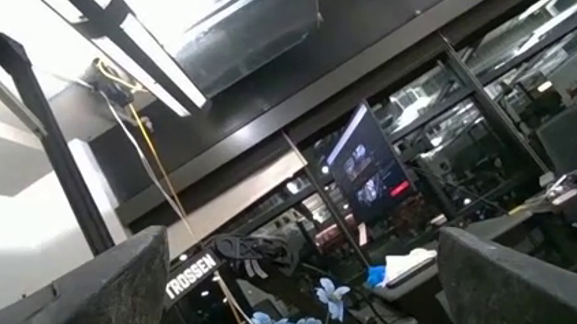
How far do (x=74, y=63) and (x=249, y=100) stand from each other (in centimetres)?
138.8

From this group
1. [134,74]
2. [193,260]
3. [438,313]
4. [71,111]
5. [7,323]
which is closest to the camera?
[7,323]

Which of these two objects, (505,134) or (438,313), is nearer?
(438,313)

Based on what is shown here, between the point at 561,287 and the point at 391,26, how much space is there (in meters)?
3.90

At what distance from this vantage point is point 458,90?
3823mm

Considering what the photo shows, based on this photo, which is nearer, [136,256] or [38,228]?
[136,256]

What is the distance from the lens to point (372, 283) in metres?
1.47

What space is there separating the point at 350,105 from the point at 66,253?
2.79m

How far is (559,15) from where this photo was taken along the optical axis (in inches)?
150.94

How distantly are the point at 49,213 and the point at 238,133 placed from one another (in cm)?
192.4

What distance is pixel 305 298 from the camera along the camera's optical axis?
68.4 centimetres

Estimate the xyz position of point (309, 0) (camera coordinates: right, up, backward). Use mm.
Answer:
(155, 1215, -3373)

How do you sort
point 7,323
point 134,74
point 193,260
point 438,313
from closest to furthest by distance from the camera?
point 7,323
point 193,260
point 438,313
point 134,74

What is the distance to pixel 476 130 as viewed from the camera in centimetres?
381.7

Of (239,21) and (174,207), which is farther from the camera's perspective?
(174,207)

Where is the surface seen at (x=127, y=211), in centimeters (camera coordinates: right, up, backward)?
(-139.7, -42.7, -379.2)

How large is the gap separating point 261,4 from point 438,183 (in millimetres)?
1969

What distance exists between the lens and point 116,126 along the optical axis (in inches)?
151.96

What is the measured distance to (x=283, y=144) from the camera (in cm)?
383.3

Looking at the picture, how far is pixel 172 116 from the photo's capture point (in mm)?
3804

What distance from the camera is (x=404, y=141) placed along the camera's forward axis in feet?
12.58

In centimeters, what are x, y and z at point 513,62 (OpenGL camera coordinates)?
(188.3, 83.8, -381.6)

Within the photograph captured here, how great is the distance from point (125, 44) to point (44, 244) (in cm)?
255.2
